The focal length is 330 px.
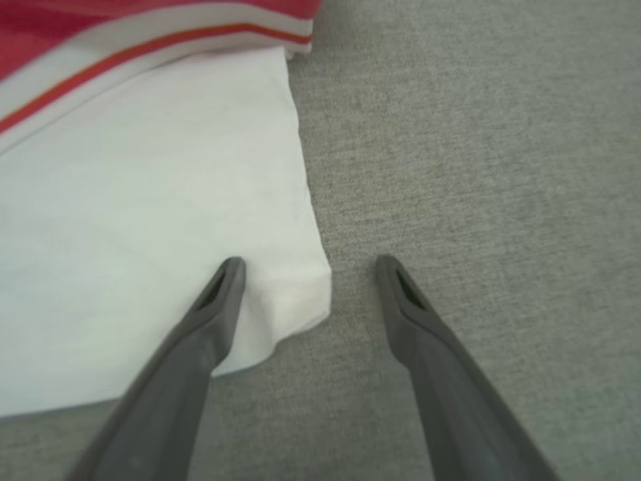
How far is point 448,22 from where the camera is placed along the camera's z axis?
131 millimetres

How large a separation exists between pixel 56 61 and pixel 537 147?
0.16m

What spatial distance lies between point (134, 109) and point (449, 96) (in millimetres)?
108

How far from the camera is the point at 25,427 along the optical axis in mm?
78

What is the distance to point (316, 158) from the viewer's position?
10.7 centimetres

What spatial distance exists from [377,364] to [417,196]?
0.173ft

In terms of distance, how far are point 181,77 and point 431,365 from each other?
115mm

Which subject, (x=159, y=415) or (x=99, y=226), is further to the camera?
(x=99, y=226)

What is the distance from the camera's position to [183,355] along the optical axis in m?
0.07

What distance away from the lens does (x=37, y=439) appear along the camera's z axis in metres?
0.08

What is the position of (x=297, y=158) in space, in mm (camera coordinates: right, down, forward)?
(-7, -26, 106)

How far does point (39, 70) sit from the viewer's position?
0.09 metres

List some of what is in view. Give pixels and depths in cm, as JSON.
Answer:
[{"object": "white sleeve", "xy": [90, 234], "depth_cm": 9.0}]

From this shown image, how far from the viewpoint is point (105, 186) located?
93 mm

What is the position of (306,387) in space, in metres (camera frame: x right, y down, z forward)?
(-0.004, 0.039, 0.088)

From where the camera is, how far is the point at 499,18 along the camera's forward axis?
5.33 inches

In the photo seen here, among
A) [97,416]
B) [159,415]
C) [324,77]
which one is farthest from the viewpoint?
[324,77]

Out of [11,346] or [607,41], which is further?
[607,41]
